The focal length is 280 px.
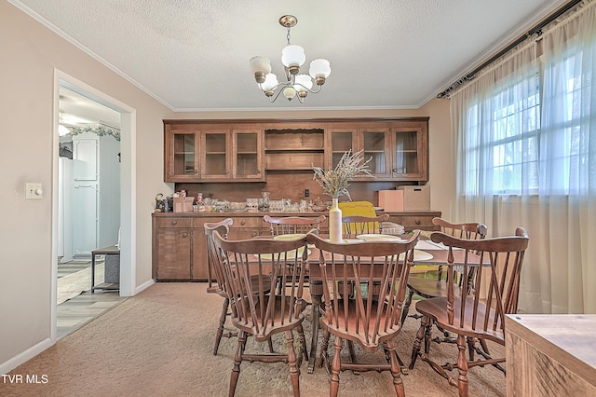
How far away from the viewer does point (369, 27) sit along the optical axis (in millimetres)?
2211

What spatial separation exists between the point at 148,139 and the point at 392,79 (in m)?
3.15

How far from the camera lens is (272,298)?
1.45 metres

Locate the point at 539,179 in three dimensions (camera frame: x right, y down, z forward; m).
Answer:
(1.87, -0.15, 2.13)

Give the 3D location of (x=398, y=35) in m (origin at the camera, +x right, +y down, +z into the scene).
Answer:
(0.85, -1.38, 2.33)

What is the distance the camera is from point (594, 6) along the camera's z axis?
1.75 metres

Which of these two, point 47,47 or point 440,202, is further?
point 440,202

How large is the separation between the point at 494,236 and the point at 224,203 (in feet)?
11.1

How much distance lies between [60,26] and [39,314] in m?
2.24

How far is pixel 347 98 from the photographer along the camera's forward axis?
384 cm

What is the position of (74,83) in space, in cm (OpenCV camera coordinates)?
(-196, -101, 242)

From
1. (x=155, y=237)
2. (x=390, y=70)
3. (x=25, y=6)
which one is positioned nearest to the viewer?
(x=25, y=6)

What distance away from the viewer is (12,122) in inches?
73.7

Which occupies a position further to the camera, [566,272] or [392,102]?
[392,102]

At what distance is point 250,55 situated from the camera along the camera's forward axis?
8.70 feet

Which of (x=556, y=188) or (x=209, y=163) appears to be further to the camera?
(x=209, y=163)

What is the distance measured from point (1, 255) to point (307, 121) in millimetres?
3441

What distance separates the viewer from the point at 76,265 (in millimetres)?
4660

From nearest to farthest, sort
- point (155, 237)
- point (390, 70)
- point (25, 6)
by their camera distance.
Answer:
point (25, 6), point (390, 70), point (155, 237)

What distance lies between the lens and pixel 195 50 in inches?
100

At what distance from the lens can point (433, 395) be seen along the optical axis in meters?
1.57

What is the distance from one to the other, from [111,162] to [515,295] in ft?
19.8

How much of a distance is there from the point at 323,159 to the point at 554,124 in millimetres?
2657
